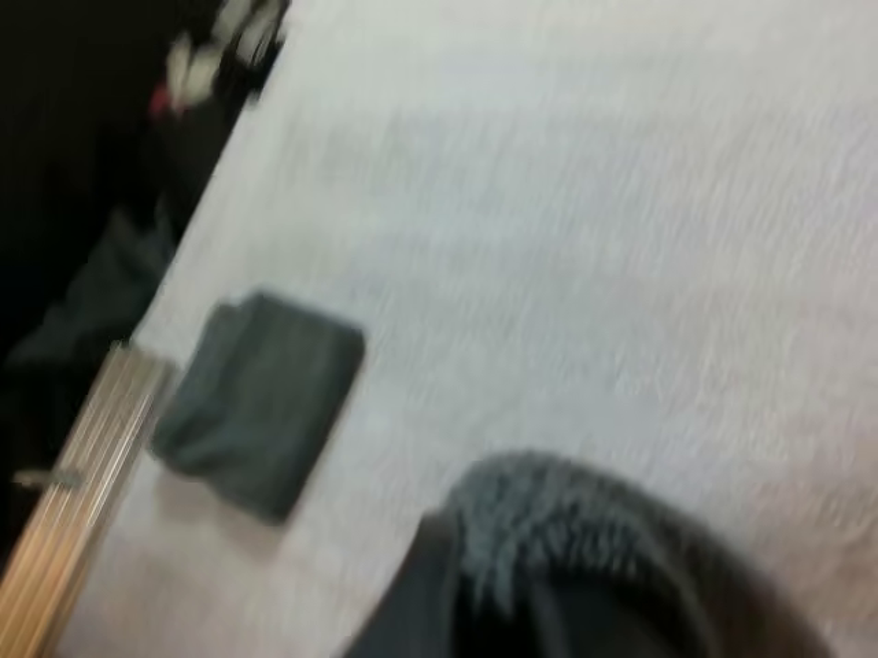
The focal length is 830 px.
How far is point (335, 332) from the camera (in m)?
0.61
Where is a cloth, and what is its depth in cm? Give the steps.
Pixel: (244, 425)
Edges: (215, 488), (302, 308)
Apparent size = √((302 - 215)² + (488 - 308)²) = 200 px
True size ≈ 14.6 cm
Distance from the camera = focal length × true size / apparent size = 830 × 14.6 / 200 = 60.6 cm
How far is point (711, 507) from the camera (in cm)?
45.3
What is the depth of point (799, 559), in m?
0.42
